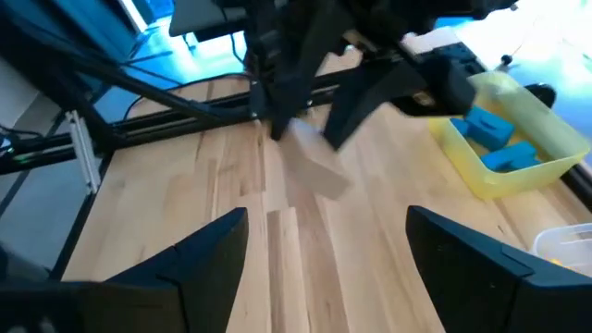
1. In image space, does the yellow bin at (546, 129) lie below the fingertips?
no
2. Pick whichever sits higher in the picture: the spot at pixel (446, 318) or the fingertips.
the fingertips
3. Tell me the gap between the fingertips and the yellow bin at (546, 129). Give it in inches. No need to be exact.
18in
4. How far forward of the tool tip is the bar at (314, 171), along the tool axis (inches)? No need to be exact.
3in
